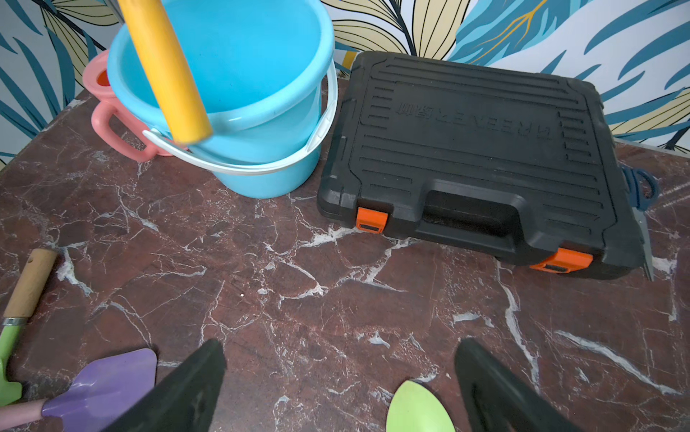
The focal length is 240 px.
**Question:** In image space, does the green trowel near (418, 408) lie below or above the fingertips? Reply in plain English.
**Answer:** The green trowel near (418, 408) appears below the fingertips in the image.

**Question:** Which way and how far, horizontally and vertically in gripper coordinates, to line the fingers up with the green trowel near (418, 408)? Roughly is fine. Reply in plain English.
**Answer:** The sideways and vertical offset from the gripper's axis to the green trowel near (418, 408) is 9 centimetres to the right and 21 centimetres down.

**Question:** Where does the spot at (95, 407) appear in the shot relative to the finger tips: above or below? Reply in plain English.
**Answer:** The spot at (95, 407) appears below the finger tips in the shot.

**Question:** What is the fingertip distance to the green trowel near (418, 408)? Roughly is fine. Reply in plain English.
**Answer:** Measured at the fingertips, my distance to the green trowel near (418, 408) is 24 centimetres.

